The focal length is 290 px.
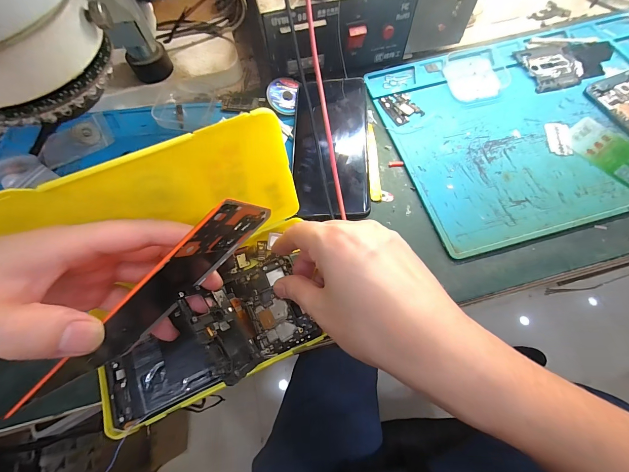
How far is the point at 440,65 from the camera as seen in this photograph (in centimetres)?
34.7

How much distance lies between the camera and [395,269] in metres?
0.15

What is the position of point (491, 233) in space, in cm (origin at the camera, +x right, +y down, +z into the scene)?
(16.3, -0.3, 26.3)

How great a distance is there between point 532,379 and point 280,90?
0.34 m

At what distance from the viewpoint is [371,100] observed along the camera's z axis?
13.22 inches

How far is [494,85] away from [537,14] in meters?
0.17

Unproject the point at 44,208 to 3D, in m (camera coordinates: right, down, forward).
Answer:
(-0.160, -0.016, 0.169)

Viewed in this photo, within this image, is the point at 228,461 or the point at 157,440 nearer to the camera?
the point at 157,440

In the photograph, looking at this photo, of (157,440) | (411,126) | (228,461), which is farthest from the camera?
(228,461)

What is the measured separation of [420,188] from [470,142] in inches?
3.34

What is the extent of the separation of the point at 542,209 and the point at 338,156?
20.0 centimetres

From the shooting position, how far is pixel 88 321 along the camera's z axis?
0.13m

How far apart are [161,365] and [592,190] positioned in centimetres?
41.4

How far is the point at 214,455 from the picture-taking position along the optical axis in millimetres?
875

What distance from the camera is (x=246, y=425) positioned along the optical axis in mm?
921

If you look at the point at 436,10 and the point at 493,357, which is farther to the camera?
the point at 436,10

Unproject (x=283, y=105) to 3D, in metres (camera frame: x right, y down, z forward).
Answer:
(-0.036, -0.149, 0.325)

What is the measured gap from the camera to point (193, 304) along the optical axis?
20.5 centimetres

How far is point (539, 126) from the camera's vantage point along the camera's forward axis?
31.2 centimetres

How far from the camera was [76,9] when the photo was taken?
5.63 inches

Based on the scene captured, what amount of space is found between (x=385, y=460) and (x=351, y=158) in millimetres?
465

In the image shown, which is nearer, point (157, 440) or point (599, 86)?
point (599, 86)

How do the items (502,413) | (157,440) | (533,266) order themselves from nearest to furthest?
1. (502,413)
2. (533,266)
3. (157,440)
